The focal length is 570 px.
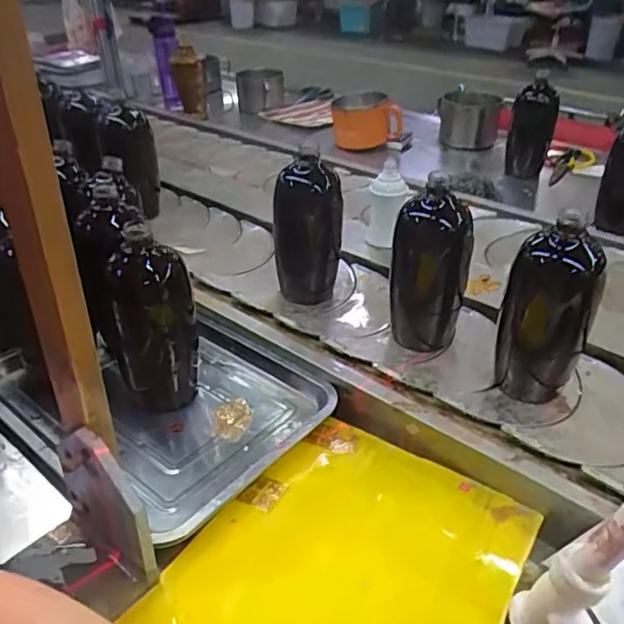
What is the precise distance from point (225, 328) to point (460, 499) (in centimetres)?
34.9

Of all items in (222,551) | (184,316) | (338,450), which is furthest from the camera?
(184,316)

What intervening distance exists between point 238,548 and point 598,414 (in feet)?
1.280

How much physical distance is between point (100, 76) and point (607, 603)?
6.069 ft

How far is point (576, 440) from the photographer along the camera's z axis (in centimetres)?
55.9

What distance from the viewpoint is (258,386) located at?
65.6cm

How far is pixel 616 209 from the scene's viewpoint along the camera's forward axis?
3.297ft

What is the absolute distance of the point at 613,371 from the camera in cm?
64.9

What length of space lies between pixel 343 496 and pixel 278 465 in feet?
0.232

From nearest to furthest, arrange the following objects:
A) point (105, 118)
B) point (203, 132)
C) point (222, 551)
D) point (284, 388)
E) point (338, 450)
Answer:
point (222, 551)
point (338, 450)
point (284, 388)
point (105, 118)
point (203, 132)

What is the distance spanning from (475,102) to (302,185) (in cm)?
91.0

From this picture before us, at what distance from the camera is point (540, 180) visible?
4.000 ft

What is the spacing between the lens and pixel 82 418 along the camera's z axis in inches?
16.09

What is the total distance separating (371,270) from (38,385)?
1.514 feet

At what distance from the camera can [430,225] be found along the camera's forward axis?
2.012 ft

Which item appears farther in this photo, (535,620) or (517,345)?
(517,345)

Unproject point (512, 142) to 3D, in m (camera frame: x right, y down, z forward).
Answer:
(0.438, -0.370, 1.244)

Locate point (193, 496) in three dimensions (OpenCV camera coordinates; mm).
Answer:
(-107, 167, 516)

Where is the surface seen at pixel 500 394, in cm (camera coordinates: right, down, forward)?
(20.4, 8.9, 61.5)

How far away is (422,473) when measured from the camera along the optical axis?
1.797ft

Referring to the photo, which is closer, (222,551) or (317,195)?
(222,551)

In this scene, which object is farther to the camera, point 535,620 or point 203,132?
point 203,132

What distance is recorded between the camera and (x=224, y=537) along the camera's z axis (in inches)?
19.04
